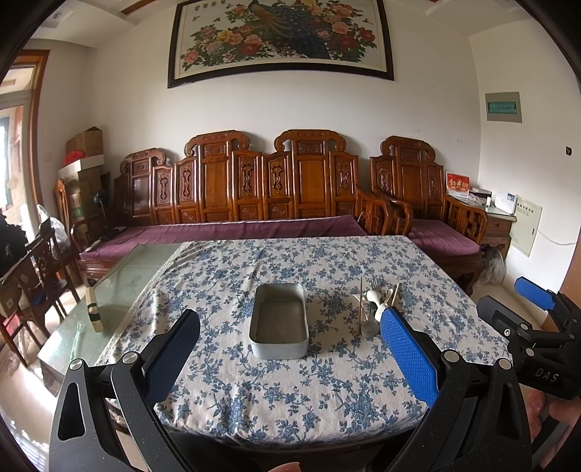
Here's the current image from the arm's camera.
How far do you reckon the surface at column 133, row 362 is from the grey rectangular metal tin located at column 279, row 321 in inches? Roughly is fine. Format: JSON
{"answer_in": 19}
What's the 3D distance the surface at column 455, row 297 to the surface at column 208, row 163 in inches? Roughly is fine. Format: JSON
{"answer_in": 67}
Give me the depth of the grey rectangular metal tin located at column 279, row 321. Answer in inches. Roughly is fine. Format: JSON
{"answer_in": 21}
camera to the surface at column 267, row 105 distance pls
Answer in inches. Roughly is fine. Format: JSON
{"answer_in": 56}
